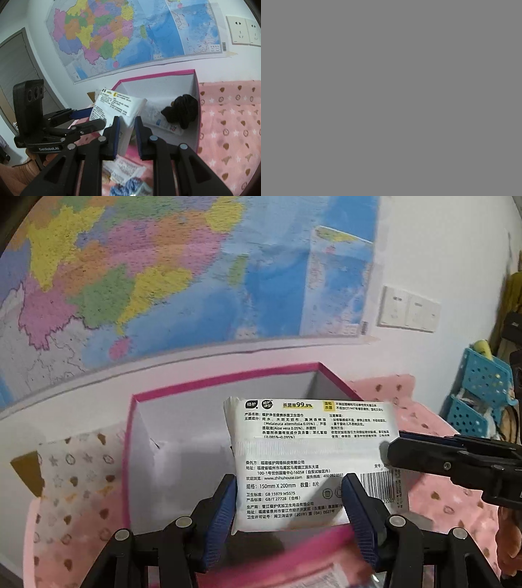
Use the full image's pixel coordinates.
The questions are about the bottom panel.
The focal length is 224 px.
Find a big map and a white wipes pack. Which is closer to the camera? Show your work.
Big map: at (181, 258), depth ≈ 19.7 cm
White wipes pack: at (316, 458), depth ≈ 12.3 cm
Depths: 12.3 < 19.7
Closer: white wipes pack
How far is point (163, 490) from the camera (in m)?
0.260
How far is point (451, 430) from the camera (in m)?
0.438
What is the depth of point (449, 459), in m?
0.098
